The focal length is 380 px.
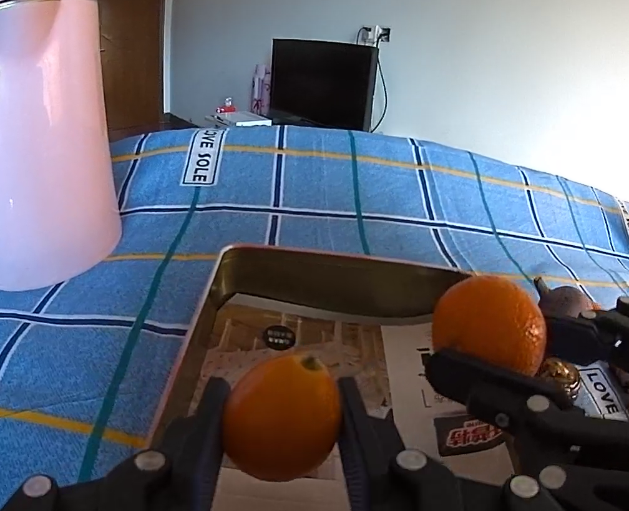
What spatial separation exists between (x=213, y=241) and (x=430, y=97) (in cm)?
146.1

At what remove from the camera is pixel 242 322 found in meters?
0.215

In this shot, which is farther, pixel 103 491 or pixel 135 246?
pixel 135 246

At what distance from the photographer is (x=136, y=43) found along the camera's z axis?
3.366m

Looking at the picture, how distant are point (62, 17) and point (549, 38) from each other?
1411 mm

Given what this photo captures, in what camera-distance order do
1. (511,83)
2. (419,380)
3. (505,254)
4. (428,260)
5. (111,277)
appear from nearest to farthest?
(419,380), (111,277), (428,260), (505,254), (511,83)

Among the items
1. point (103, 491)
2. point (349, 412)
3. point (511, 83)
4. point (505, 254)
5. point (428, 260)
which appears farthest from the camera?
point (511, 83)

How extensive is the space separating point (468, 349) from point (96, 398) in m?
0.166

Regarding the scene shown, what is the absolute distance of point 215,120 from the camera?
2188 millimetres

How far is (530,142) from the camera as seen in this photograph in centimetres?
118.2

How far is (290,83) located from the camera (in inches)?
74.86

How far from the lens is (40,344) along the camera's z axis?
0.573 feet

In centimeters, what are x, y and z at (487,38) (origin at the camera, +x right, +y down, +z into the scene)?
(66.7, -83.2, 117.2)

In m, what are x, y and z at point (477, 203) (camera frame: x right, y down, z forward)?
(0.183, -0.061, 0.399)

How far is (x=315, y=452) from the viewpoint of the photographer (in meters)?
0.089

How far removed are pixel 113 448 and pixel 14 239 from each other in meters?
0.169

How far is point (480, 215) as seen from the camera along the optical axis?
389mm

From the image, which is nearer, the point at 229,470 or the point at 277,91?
the point at 229,470

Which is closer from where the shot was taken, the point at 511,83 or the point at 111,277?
the point at 111,277

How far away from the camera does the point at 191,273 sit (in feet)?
0.843

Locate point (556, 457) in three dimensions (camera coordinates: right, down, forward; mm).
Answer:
(64, 49, 74)

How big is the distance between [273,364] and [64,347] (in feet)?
0.509

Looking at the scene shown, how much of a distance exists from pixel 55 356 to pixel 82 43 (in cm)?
20.2
